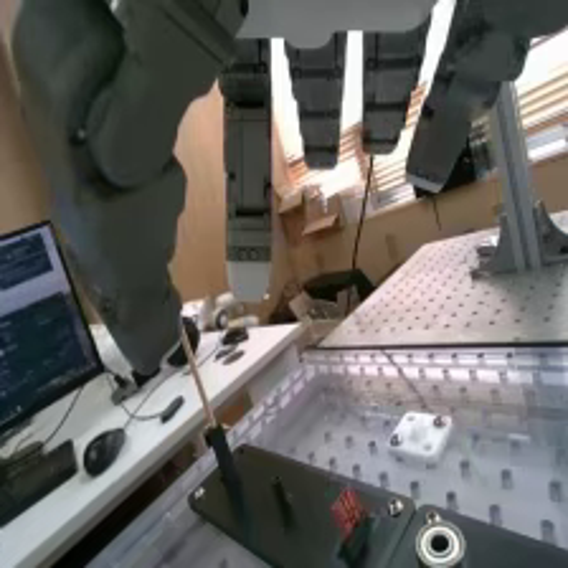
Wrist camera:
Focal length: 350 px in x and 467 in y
Distance from camera to the surface at (384, 495): does it exceed 50 cm? Reply YES or NO.
NO
Report the depth value at the black plate @ (303, 480). [centimetres]
27.9 cm
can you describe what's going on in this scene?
a dark robot hand with several fingers hangs over a workspace that has black plates and a clear plastic surface. on the left there's a white desk with a monitor and a mouse, and a perforated metal table sits on the right. bright windows with blinds are in the background.
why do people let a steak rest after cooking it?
resting helps the meat hold on to its juices when you cut it.
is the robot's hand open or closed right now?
the hand looks open, with its fingers extended.
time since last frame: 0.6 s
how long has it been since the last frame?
it's been 0.6 seconds since the last frame.
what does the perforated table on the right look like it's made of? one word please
metal
